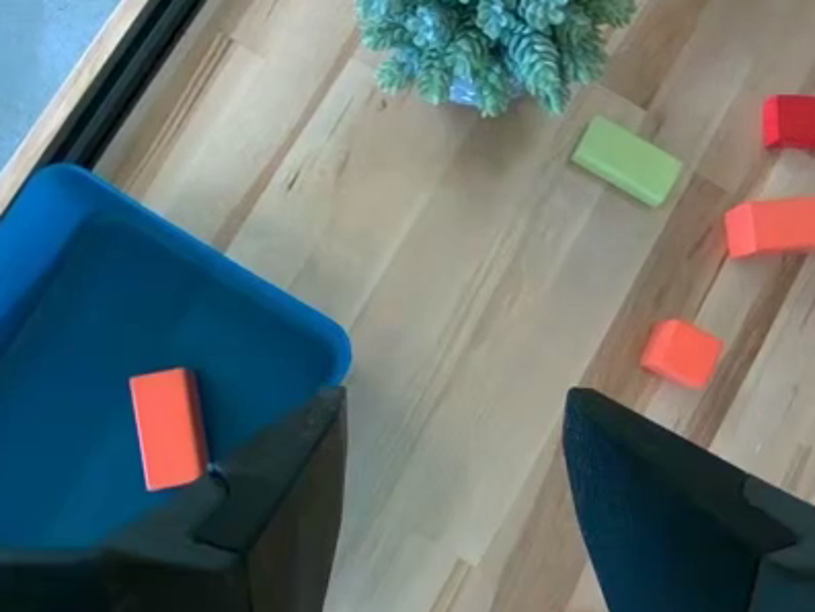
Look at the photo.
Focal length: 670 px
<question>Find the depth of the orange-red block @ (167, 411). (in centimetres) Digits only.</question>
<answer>35.5</answer>
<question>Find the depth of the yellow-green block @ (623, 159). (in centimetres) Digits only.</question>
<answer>40.5</answer>
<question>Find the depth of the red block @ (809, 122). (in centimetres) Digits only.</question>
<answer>41.3</answer>
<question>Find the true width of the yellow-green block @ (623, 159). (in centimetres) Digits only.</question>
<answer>3.1</answer>
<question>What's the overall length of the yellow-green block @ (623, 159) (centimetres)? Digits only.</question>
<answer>6.3</answer>
